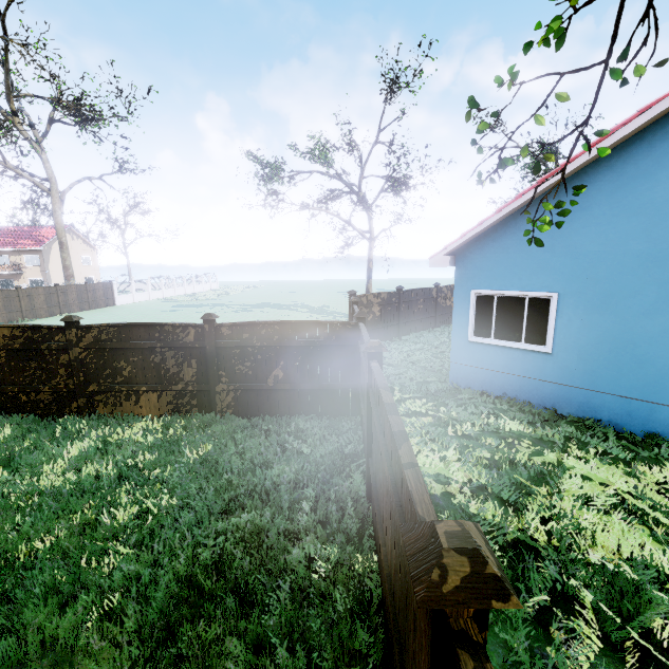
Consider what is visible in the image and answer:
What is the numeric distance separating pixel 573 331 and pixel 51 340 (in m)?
11.8

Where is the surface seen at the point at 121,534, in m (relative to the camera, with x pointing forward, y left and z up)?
(4.53, 2.85, -2.67)

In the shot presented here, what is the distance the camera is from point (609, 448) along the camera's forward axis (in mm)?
6579

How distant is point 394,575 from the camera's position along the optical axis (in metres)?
2.65

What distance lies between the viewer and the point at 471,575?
114 centimetres

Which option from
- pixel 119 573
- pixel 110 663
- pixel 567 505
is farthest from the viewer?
pixel 567 505

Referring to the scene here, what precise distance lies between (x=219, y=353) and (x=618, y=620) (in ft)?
24.1

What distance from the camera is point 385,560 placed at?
308 cm

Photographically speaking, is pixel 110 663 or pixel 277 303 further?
pixel 277 303

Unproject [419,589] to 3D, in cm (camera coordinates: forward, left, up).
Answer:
(115, -29, -86)

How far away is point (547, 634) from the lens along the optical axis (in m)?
3.34

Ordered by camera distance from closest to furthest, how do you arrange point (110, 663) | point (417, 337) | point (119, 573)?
point (110, 663), point (119, 573), point (417, 337)

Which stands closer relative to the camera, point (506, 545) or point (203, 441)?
point (506, 545)

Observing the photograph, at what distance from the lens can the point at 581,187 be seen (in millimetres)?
3484

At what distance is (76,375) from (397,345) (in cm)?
1162

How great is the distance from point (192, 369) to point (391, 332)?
10.1 metres

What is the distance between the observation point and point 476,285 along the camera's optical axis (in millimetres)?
8961

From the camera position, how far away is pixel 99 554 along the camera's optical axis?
4.09m

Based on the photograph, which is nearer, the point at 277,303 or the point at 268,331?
the point at 268,331

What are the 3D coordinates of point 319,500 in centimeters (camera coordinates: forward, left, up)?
(497, 22, -244)

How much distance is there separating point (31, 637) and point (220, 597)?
5.48 feet

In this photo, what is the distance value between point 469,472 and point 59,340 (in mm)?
9049

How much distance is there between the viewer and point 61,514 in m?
4.76
